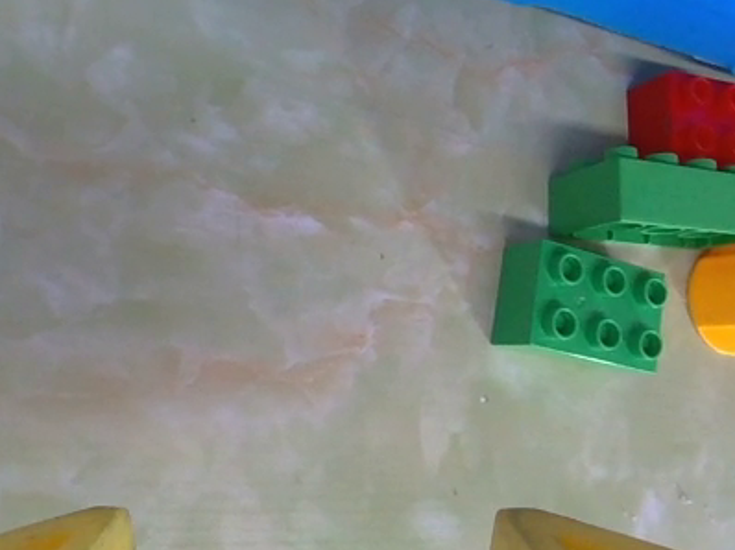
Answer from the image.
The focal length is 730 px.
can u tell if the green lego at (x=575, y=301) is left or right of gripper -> The green lego at (x=575, y=301) lies to the gripper's right.
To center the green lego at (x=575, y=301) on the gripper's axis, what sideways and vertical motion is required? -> In the gripper frame, pointing the fingers straight at the green lego at (x=575, y=301) calls for a shift of 3.0 inches right and 1.5 inches down.
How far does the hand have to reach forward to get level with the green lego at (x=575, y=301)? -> Along the tool axis, the green lego at (x=575, y=301) sits beyond the tool tip by 4.5 inches.
